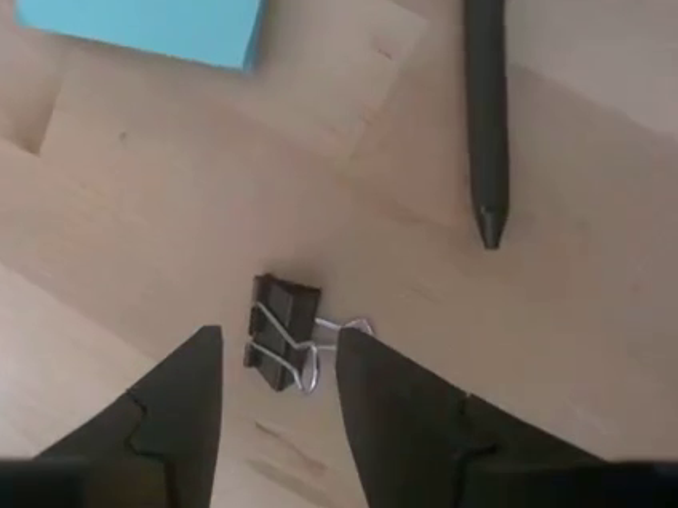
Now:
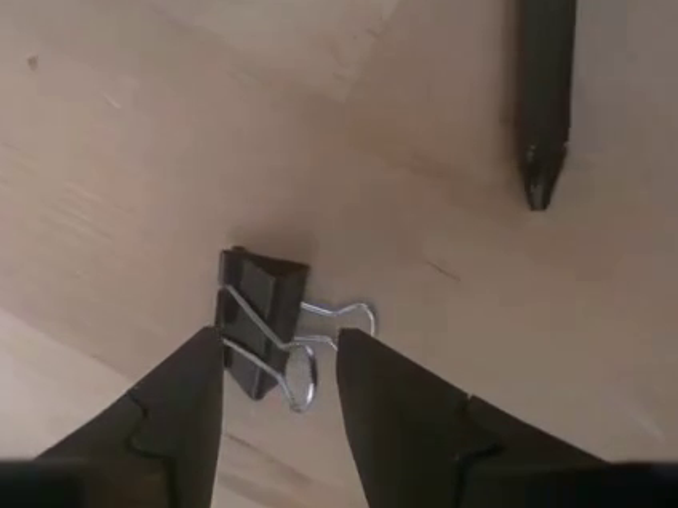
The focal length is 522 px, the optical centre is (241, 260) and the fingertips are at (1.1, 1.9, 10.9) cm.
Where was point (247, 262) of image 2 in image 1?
[274, 286]
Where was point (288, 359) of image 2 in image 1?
[305, 361]
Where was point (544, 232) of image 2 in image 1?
[498, 265]
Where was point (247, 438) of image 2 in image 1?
[270, 426]
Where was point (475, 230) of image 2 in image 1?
[446, 264]
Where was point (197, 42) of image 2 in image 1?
[241, 123]
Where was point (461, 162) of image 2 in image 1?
[433, 211]
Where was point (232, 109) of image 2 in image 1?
[265, 171]
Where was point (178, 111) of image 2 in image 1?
[225, 172]
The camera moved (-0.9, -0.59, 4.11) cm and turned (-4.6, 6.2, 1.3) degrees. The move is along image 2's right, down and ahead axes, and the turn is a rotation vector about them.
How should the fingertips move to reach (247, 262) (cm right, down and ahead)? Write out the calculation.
Same point in image 1: (274, 286)
Lens distortion: small
With the camera's turn undone = (274, 286) rotated by (4.6, -6.2, -1.3) degrees = (218, 244)
Parallax in x = 218 - 247 = -29 px
Pixels from centre = 218 - 241 = -23 px
Depth = (focal length · move right - pixels from centre · move ahead) / parallax = (522 · (-0.9) - (-23) · 4.11) / (-29) = (-469.8 - (-94.53)) / (-29) = -375.27 / (-29) = 12.9 cm
Right of the camera = (x - centre x) · depth / focal length = (247 - 241) · 12.9 / 522 = 0.1 cm
Down from the camera = (y - centre y) · depth / focal length = (262 - 260) · 12.9 / 522 = 0.0 cm
Offset = (right, down, depth) - fingertips = (0.1, 0.0, 12.9) - (1.1, 1.9, 10.9) = (-1.0, -1.9, 2.0) cm
Between the fingers? no
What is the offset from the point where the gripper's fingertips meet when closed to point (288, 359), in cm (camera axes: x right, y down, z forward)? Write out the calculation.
Same point in image 1: (305, 361)
Lens distortion: small
With the camera's turn undone = (305, 361) rotated by (4.6, -6.2, -1.3) degrees = (250, 317)
Parallax in y = 317 - 359 = -42 px
Pixels from centre = 317 - 260 = 57 px
Depth = (focal length · move down - pixels from centre · move ahead) / parallax = (522 · (-0.59) - 57 · 4.11) / (-42) = (-307.98 - 234.27) / (-42) = -542.25 / (-42) = 12.9 cm
Right of the camera = (x - centre x) · depth / focal length = (288 - 241) · 12.9 / 522 = 1.2 cm
Down from the camera = (y - centre y) · depth / focal length = (359 - 260) · 12.9 / 522 = 2.4 cm
Offset = (right, down, depth) - fingertips = (1.2, 2.4, 12.9) - (1.1, 1.9, 10.9) = (0.1, 0.5, 2.0) cm
Between the fingers? no
